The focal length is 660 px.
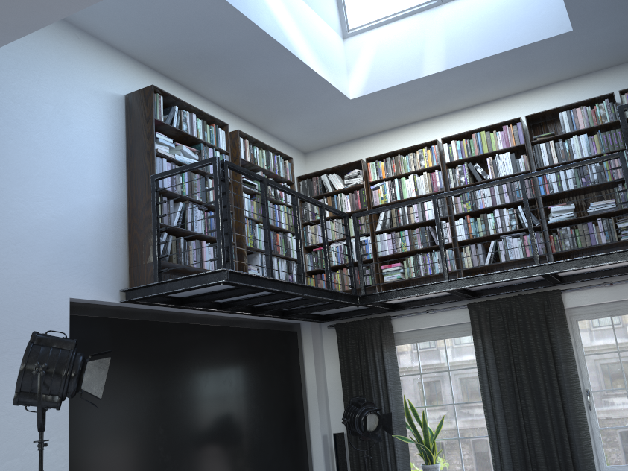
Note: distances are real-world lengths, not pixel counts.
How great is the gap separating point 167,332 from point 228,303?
623mm

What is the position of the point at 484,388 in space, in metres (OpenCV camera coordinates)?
(1.70, 1.53, 6.60)

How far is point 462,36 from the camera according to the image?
6.28 metres

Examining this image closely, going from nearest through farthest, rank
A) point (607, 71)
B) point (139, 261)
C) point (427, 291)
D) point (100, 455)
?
point (100, 455) < point (139, 261) < point (427, 291) < point (607, 71)

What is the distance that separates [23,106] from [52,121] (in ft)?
0.79

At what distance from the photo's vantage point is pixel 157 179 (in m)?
5.02

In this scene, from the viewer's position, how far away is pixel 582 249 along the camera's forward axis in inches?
244

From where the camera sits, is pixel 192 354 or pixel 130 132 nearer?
pixel 130 132

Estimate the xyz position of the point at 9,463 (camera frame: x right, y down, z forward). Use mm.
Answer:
(-1769, 1321, 3944)

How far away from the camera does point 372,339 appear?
7.25 meters

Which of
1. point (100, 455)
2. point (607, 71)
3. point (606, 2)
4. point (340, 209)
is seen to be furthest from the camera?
point (340, 209)

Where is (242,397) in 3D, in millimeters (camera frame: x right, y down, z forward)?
(-668, 1516, 6269)

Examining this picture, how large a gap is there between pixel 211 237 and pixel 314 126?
7.62ft

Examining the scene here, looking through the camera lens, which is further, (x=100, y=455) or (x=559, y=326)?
(x=559, y=326)

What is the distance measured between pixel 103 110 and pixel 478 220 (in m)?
3.38

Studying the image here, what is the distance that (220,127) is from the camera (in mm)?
6219

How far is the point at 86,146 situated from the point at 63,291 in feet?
3.68

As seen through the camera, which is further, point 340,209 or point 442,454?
point 340,209

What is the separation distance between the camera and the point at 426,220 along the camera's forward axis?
275 inches

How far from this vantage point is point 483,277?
5.94m

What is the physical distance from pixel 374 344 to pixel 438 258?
1205mm

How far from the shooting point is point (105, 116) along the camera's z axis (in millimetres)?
5186

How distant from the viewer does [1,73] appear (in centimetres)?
439
